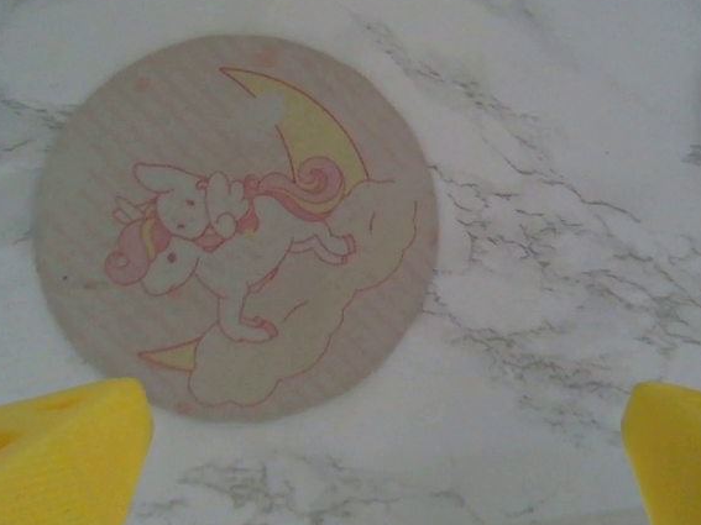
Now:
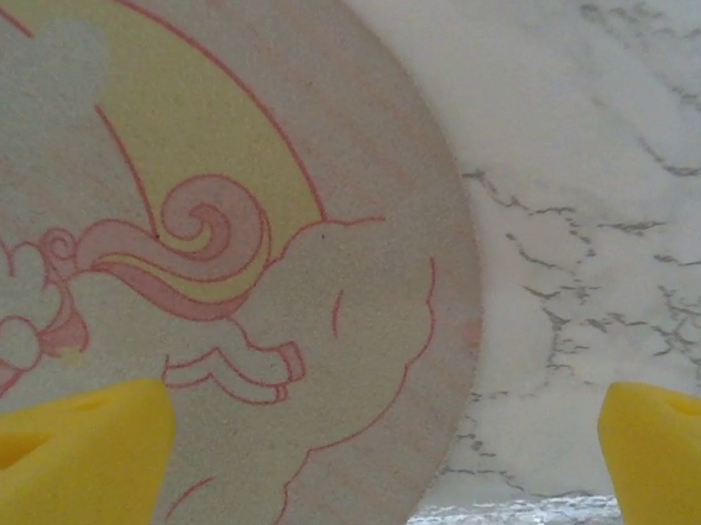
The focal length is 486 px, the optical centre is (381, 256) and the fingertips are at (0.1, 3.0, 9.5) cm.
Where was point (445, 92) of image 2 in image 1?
[421, 131]
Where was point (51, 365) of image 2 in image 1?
[239, 237]
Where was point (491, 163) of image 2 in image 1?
[440, 162]
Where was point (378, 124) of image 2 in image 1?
[393, 141]
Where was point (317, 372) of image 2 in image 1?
[361, 250]
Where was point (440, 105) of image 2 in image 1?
[419, 136]
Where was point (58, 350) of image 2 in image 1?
[243, 230]
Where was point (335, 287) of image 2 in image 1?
[372, 209]
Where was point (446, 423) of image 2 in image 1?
[422, 283]
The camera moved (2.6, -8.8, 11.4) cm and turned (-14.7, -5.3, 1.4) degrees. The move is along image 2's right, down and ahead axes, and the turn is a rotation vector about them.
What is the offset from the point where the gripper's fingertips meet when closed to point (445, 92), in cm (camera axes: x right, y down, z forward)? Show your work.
Match in image 1: (421, 131)
Lens distortion: small
Corrected for the turn = (421, 131) rotated by (14.7, 5.3, -1.4) degrees = (469, -19)
Disparity in y = -19 - 92 = -111 px
Pixels from centre = -19 - 256 = -275 px
Depth = (focal length * move down - pixels from centre * move ahead) / disparity = (486 * (-8.8) - (-275) * 11.4) / (-111) = (-4276.8 - (-3135)) / (-111) = -1141.8 / (-111) = 10.3 cm
Right of the camera = (x - centre x) * depth / focal length = (445 - 381) * 10.3 / 486 = 1.4 cm
Down from the camera = (y - centre y) * depth / focal length = (92 - 256) * 10.3 / 486 = -3.5 cm
From the fingertips = (right, down, depth) - fingertips = (1.4, -3.5, 10.3) - (0.1, 3.0, 9.5) = (1.3, -6.5, 0.8) cm
Would the fingertips close on that exact spot? no
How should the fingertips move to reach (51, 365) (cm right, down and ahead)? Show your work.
Match in image 1: (239, 237)
Lens distortion: small
Corrected for the turn = (239, 237) rotated by (14.7, 5.3, -1.4) degrees = (280, 113)
Disparity in y = 113 - 365 = -252 px
Pixels from centre = 113 - 256 = -143 px
Depth = (focal length * move down - pixels from centre * move ahead) / disparity = (486 * (-8.8) - (-143) * 11.4) / (-252) = (-4276.8 - (-1630.2)) / (-252) = -2646.6 / (-252) = 10.5 cm
Right of the camera = (x - centre x) * depth / focal length = (51 - 381) * 10.5 / 486 = -7.1 cm
Down from the camera = (y - centre y) * depth / focal length = (365 - 256) * 10.5 / 486 = 2.4 cm
From the fingertips = (right, down, depth) - fingertips = (-7.1, 2.4, 10.5) - (0.1, 3.0, 9.5) = (-7.2, -0.6, 1.0) cm
Would the fingertips close on that exact spot? no
